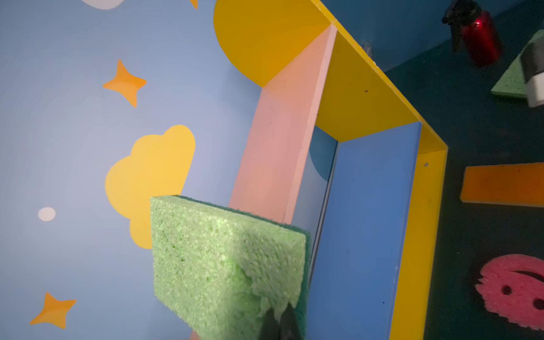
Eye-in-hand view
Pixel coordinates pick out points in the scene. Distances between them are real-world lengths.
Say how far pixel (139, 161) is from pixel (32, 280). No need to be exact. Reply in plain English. About 24 cm, straight-line.
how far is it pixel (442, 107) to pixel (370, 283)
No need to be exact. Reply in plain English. About 46 cm.
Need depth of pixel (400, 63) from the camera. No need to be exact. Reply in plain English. Roughly 72 cm.
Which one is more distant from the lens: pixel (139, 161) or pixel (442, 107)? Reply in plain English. Pixel (442, 107) is more distant.
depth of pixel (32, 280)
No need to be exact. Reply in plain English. Pixel (32, 280) sits about 33 cm away.
